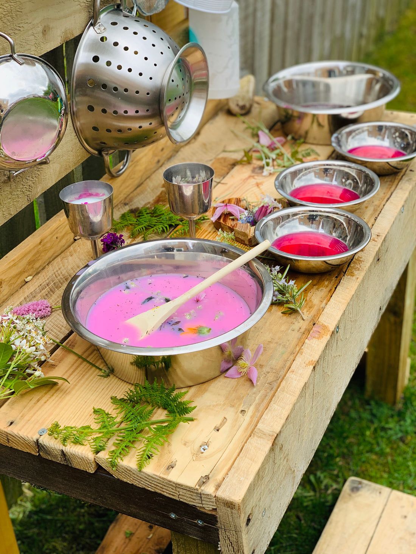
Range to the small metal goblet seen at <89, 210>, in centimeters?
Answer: 130.1
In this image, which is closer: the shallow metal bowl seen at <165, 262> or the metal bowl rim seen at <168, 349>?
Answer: metal bowl rim
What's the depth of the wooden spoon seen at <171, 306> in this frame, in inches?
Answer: 47.2
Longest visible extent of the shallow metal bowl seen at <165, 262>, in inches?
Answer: 11.3
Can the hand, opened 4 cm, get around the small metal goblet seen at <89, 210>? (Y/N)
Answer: N
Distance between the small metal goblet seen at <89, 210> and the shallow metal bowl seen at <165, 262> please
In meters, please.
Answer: 0.136
